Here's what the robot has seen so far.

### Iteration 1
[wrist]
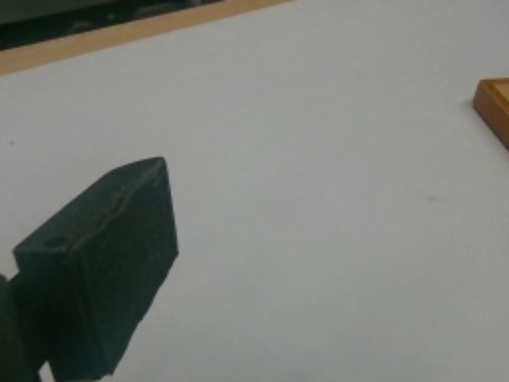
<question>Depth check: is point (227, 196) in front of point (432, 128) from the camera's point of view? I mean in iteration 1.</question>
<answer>yes</answer>
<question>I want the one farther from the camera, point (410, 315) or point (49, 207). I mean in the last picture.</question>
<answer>point (49, 207)</answer>

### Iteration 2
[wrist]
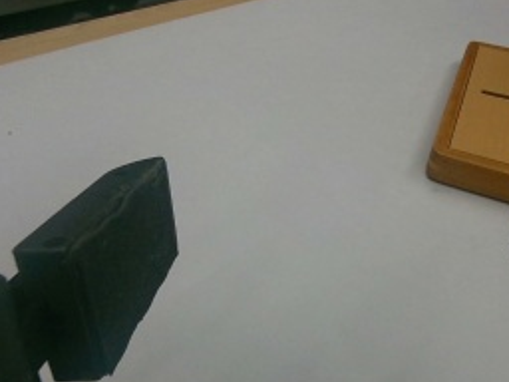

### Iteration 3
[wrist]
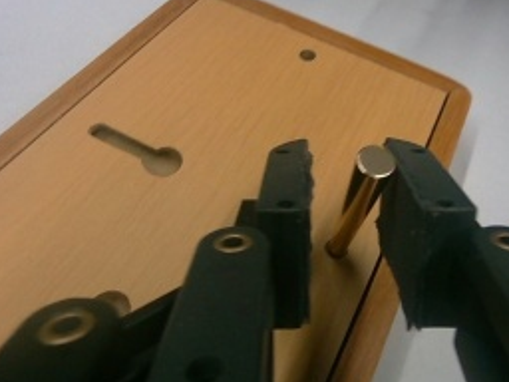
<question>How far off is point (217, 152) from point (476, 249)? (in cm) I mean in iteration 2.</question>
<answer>16.0</answer>
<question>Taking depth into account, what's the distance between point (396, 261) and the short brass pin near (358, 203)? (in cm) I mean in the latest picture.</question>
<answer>1.5</answer>

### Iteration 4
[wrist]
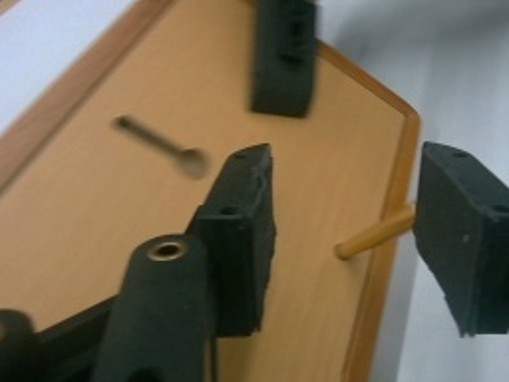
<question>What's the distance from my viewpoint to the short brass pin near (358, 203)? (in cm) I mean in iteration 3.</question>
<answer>8.8</answer>
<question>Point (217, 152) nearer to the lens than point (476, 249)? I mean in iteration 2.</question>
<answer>no</answer>
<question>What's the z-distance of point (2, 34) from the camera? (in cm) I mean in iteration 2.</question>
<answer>159.4</answer>
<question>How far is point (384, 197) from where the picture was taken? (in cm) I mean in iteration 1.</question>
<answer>24.6</answer>
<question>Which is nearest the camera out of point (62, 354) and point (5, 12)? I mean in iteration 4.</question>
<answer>point (62, 354)</answer>
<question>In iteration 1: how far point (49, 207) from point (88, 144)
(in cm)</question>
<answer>5.9</answer>
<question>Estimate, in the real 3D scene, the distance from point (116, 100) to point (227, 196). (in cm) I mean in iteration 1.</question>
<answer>13.8</answer>
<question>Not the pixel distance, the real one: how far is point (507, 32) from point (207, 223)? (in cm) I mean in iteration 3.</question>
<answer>19.2</answer>
